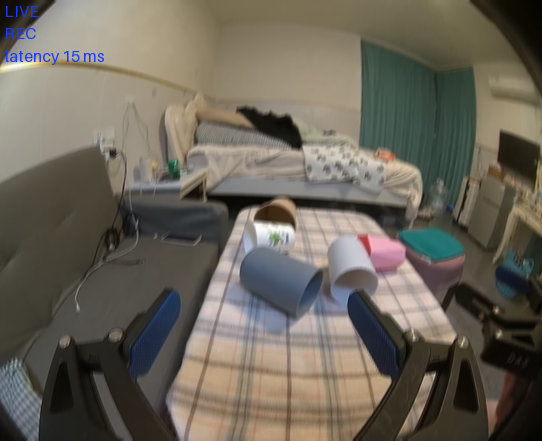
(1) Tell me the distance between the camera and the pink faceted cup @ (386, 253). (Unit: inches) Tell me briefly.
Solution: 12.8 inches or so.
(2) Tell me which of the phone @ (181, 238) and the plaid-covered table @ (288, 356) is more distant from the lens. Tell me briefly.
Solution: The phone, I'd say.
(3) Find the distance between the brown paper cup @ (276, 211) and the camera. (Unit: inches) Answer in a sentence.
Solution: It's 17.1 inches away.
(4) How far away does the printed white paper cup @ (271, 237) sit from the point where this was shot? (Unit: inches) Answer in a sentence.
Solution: The printed white paper cup @ (271, 237) sits about 14.3 inches away.
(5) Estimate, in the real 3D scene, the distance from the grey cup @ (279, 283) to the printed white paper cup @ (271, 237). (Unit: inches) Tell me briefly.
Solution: About 4.9 inches.
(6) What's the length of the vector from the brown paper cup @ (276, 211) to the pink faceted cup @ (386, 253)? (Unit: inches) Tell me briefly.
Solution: Approximately 9.3 inches.
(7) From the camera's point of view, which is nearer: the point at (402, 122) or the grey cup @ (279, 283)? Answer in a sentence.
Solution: The grey cup @ (279, 283) is nearer.
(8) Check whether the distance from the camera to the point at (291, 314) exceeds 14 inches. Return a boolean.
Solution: False
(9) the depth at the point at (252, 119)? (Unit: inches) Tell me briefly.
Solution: 63.3 inches.
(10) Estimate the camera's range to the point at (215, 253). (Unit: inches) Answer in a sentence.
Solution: I'd say 30.8 inches.
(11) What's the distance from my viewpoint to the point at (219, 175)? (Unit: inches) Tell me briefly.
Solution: 58.8 inches, roughly.
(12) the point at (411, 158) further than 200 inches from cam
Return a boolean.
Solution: False
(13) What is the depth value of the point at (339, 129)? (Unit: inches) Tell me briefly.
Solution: 102.1 inches.
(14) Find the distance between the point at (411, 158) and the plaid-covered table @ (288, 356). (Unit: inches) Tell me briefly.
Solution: About 146.5 inches, straight-line.
